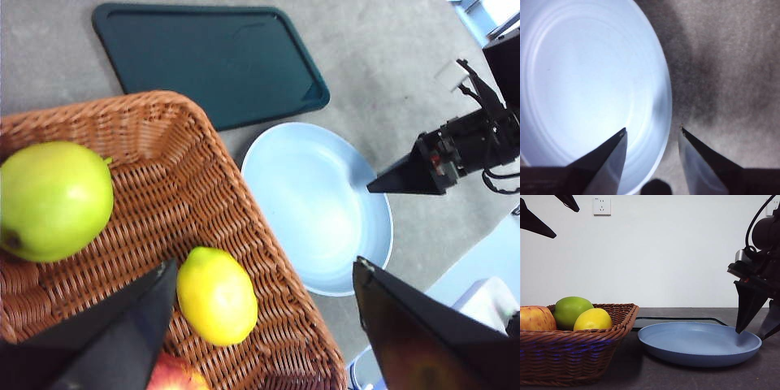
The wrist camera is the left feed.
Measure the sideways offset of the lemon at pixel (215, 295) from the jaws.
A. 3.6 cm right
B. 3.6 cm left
B
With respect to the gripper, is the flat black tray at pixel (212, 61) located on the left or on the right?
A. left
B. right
A
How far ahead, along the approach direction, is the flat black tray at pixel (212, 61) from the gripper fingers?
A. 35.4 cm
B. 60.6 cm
A
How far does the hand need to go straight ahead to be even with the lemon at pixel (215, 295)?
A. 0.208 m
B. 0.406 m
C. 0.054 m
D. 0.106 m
D
